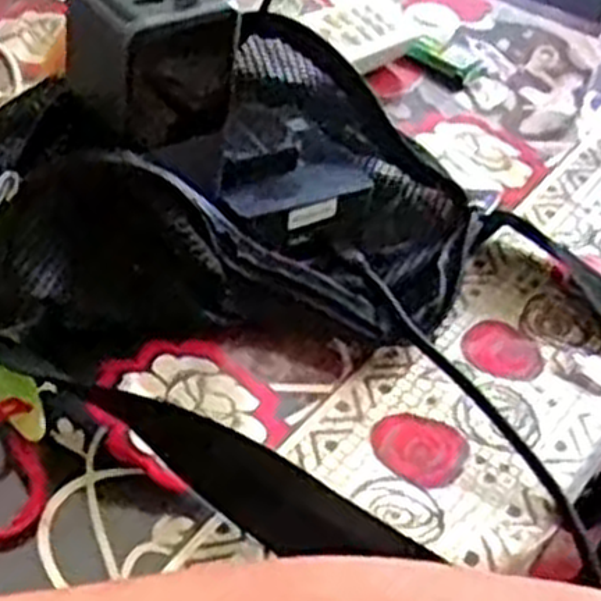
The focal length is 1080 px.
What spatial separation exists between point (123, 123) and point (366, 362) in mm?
145

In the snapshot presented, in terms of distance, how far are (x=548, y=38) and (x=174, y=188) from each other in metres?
0.358

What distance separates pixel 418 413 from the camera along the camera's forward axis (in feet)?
1.488

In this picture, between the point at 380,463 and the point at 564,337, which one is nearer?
the point at 380,463

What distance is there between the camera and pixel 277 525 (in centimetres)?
38.6

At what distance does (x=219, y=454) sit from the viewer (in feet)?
1.281

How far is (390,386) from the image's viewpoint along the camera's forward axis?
1.509 ft

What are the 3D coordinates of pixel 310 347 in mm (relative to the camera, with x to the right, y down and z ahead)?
(4, 20, 468)

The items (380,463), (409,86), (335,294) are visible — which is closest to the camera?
(380,463)

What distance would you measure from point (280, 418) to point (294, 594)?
5.63 inches

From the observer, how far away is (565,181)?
0.594 meters

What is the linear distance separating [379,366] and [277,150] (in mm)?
108

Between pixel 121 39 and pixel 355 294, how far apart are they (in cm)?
15.1

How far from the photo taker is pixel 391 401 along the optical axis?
1.488 feet

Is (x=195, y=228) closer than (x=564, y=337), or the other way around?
(x=195, y=228)

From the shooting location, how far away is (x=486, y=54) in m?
0.672

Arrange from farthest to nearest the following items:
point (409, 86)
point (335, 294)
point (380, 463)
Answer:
point (409, 86) → point (335, 294) → point (380, 463)

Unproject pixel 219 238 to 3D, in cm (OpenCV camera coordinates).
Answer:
(-3.5, -2.6, 46.0)

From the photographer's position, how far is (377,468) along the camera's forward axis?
42.5 centimetres

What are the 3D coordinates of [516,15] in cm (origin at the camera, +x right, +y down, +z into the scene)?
(13.8, -18.3, 71.9)

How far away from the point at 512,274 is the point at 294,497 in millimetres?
190

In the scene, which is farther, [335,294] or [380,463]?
[335,294]

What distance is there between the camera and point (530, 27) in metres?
0.714
